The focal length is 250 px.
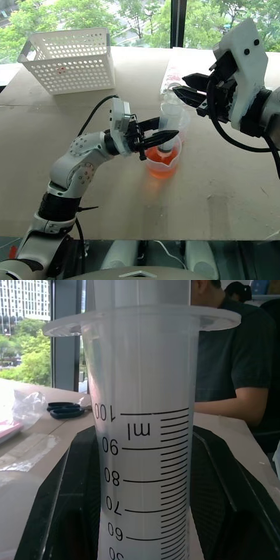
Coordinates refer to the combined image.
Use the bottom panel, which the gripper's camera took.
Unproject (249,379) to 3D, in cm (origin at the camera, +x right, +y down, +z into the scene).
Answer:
(32.8, -12.2, 76.4)

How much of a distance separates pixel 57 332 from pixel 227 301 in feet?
2.958

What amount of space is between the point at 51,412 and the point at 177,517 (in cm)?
46.2

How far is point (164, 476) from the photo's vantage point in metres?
0.075

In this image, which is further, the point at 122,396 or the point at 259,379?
the point at 259,379

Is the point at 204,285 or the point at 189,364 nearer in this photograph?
the point at 189,364

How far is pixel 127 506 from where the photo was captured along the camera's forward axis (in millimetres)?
79

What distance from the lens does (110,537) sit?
85 mm

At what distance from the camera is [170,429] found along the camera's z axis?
0.072m

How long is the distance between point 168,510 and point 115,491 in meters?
0.018

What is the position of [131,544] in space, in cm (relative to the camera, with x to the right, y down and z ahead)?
(-0.3, 4.2, 8.2)

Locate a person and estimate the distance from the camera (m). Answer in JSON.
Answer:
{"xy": [229, 362], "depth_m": 0.801}

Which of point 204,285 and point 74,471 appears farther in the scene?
point 204,285

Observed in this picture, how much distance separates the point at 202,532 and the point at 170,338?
59mm

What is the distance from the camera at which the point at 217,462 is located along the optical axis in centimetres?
7.2

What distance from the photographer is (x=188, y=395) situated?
75mm

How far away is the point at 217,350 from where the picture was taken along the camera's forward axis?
80.9 cm

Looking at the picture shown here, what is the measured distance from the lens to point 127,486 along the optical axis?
0.251ft
